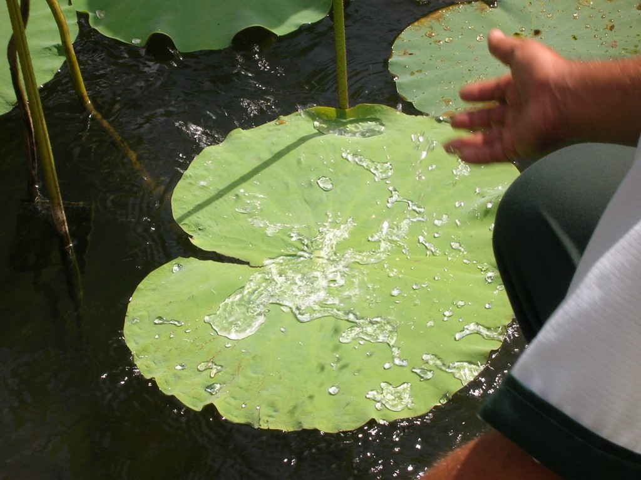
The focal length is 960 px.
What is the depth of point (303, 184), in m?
1.233
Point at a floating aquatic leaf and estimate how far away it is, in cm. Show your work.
Position in the image: (323, 275)
Edges: (134, 355), (515, 172)
Size in the image = sqrt((515 - 134)^2 + (355 - 172)^2) = 423 px
Physical size ≈ 50.0 cm
Distance = focal length * physical size / size in the image = 960 * 50.0 / 423 = 113.5 cm
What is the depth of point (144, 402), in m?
1.167
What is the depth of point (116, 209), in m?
1.397
